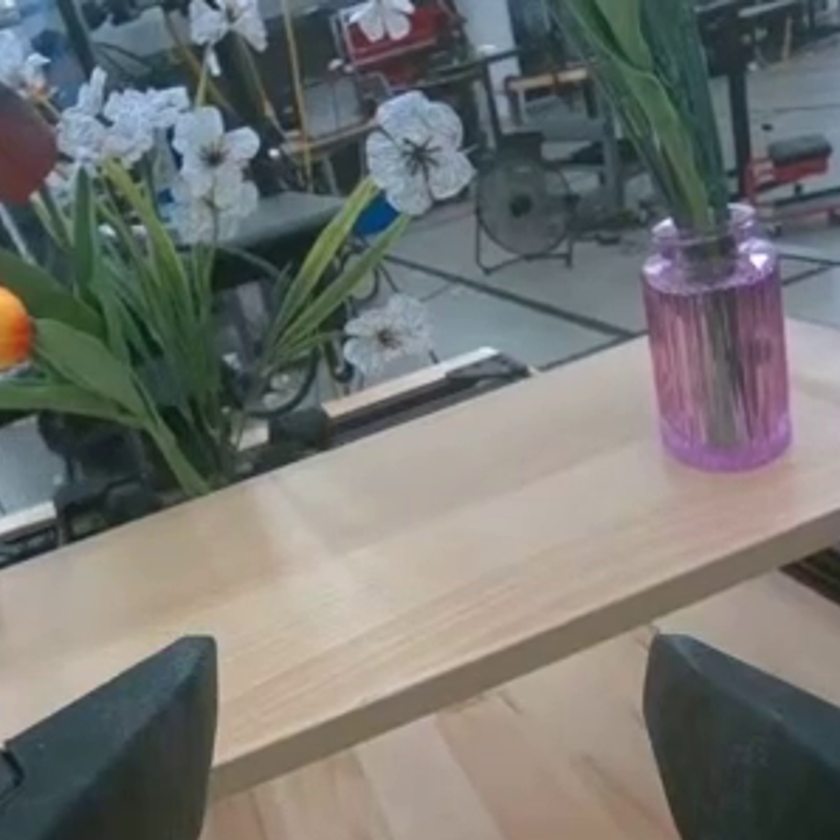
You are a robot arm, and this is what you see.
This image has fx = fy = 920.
Prompt: What does the purple vase measure across?
Response: 1.6 in

Prompt: Longest side of the purple vase — how long?
Response: 3.2 in

Prompt: please estimate depth for the purple vase
Response: 11.8 in

